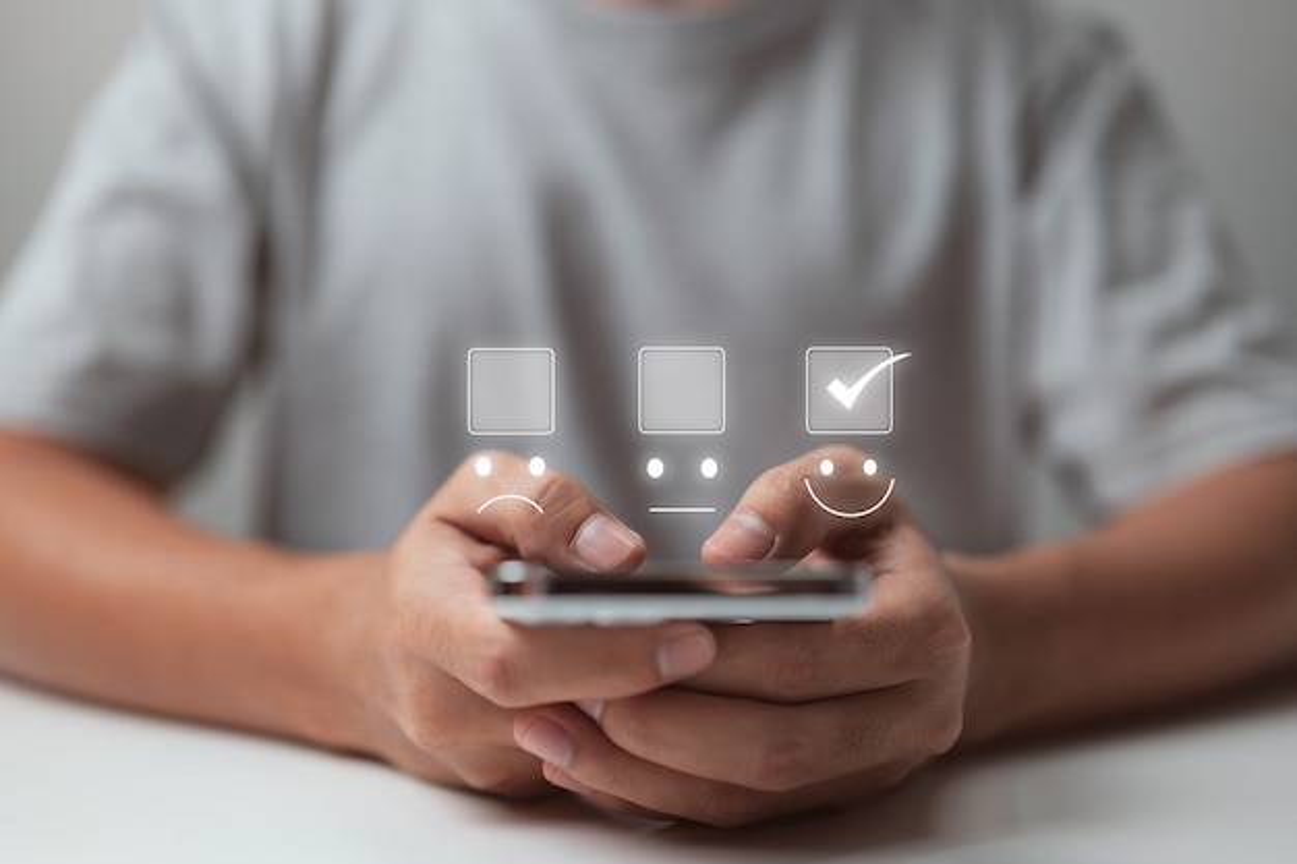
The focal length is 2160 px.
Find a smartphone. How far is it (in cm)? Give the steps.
Pixel: (682, 591)
Edges: (492, 595), (865, 591)
Apparent span = sqrt((865 - 492)^2 + (595 - 591)^2) = 373 px
Physical span: about 7.5 cm
Distance = focal length * physical span / apparent span = 2160 * 7.5 / 373 = 43.4 cm
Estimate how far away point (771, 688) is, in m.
0.48
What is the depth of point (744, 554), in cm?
47.7
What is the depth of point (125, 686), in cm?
61.3
